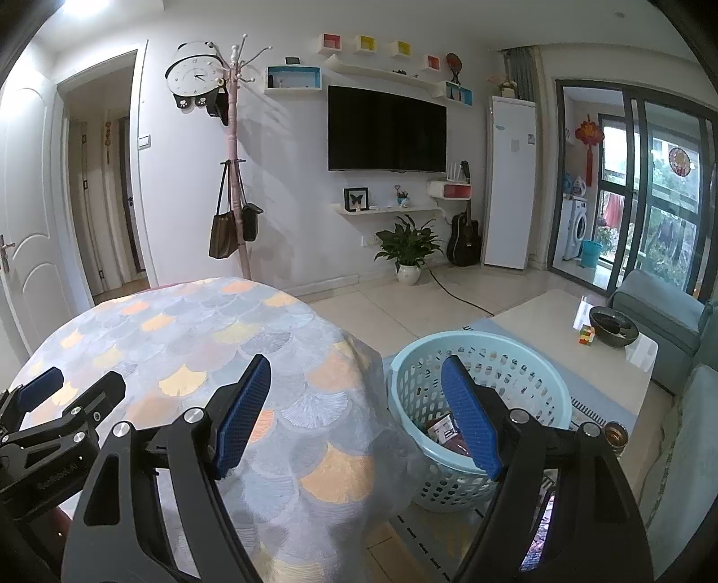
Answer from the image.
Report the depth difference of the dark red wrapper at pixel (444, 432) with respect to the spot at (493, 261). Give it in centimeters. -210.8
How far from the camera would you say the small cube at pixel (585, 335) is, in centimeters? 75.9
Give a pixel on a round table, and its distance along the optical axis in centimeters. (188, 341), 28.3 centimetres
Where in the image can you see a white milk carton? not in the image
